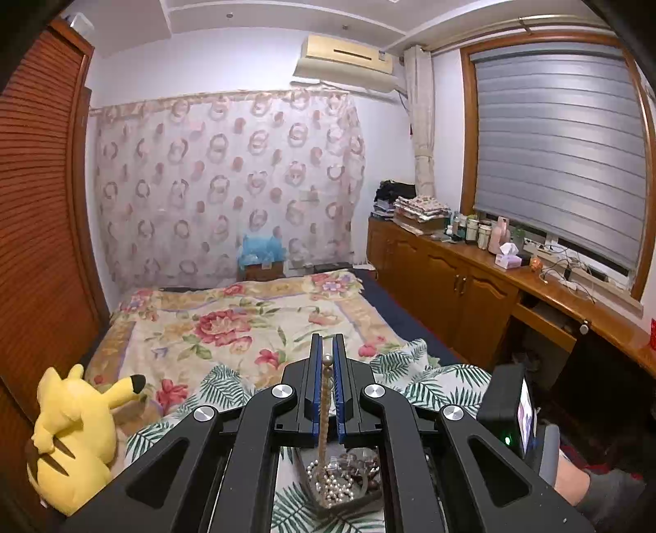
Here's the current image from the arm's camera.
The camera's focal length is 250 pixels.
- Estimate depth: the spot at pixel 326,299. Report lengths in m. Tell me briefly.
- The camera is 1.32 m from the spot at pixel 326,299.
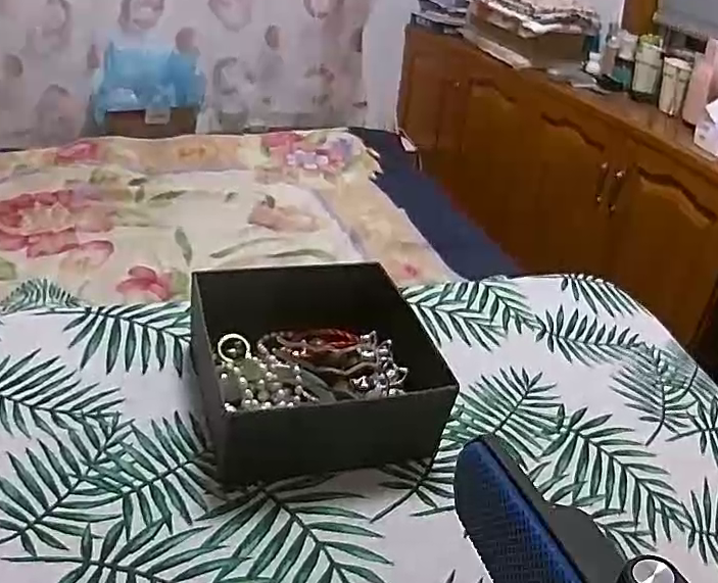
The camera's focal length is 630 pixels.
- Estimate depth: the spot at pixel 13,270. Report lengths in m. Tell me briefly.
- The camera is 0.92 m from the spot at pixel 13,270.
